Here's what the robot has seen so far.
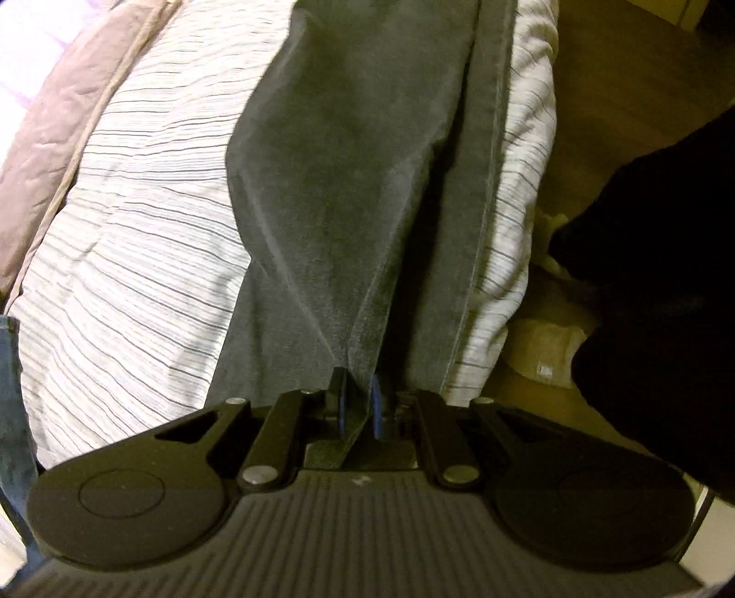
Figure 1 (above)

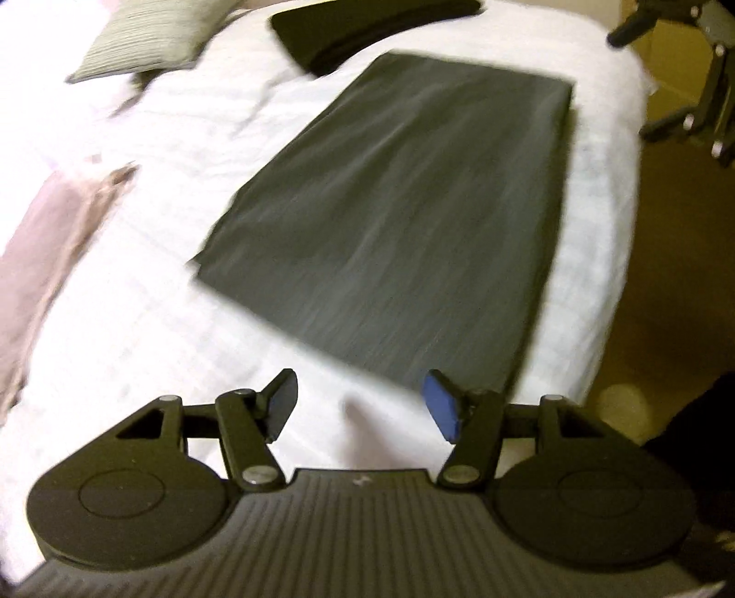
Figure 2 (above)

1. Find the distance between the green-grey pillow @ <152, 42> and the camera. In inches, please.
19.4
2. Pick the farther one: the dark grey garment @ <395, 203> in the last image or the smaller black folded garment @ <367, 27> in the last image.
smaller black folded garment
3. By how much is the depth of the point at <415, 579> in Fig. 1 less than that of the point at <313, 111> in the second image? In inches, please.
13.5
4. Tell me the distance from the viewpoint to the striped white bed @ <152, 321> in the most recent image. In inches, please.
12.7
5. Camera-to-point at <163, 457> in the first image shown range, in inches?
2.5
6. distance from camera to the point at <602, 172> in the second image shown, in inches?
9.3
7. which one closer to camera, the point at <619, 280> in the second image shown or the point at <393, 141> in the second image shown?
point at <619, 280> in the second image shown
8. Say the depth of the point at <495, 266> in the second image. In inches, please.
8.1
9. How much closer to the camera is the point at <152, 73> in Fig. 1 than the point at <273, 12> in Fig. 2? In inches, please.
8.3
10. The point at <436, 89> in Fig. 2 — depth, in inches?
10.6
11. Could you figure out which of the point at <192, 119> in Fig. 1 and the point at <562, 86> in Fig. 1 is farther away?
point at <562, 86> in Fig. 1
